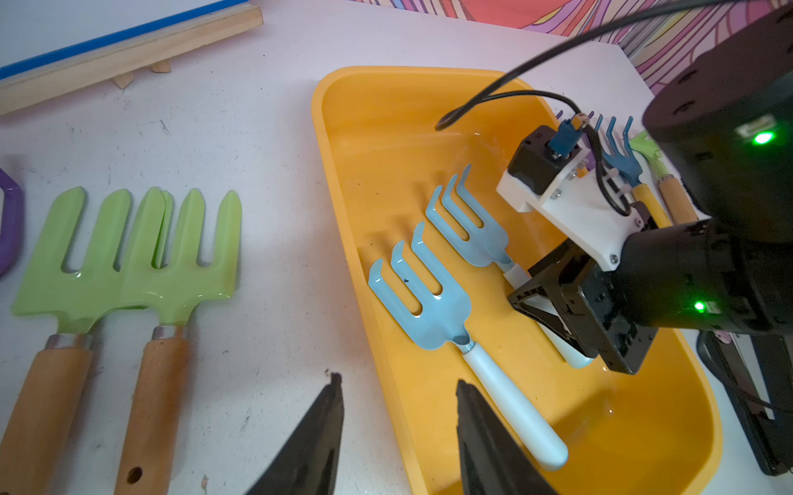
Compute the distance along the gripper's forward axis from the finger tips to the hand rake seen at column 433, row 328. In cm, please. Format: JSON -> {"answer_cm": 11.9}
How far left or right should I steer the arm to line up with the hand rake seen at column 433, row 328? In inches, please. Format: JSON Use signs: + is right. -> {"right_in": 1.2}
